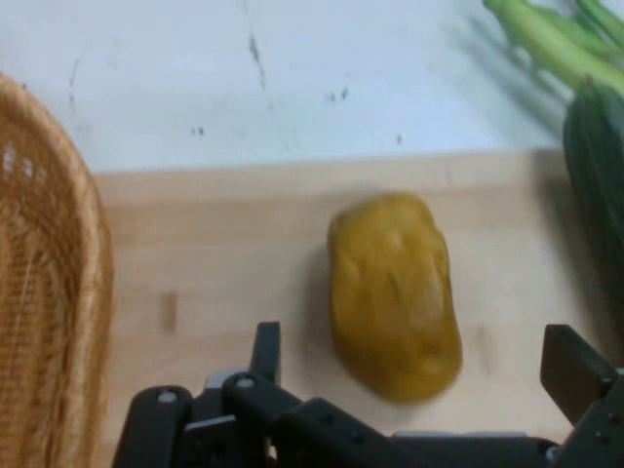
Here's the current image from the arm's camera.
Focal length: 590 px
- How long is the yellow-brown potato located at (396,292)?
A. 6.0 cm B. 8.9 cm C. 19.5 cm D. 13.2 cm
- B
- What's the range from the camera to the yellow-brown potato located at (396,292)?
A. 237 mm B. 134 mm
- A
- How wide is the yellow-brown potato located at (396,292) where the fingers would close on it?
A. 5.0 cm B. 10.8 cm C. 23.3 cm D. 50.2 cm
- A
